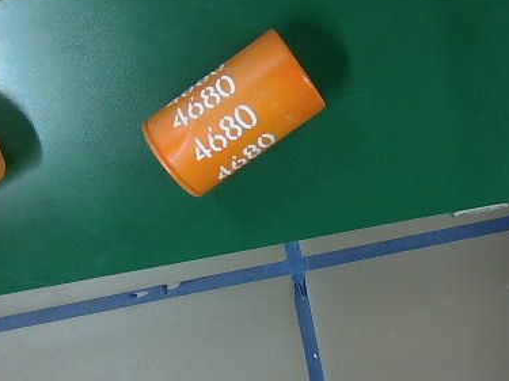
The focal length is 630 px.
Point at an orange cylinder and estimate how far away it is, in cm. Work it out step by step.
Location: (258, 96)
Edges: (163, 166), (300, 66)
Span in the image = sqrt((300 - 163)^2 + (166 - 66)^2) = 170 px
Real span: about 8.2 cm
Distance = focal length * real span / span in the image = 630 * 8.2 / 170 = 30.4 cm
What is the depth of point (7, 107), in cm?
32.6
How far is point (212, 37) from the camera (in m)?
0.32
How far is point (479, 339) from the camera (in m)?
0.45
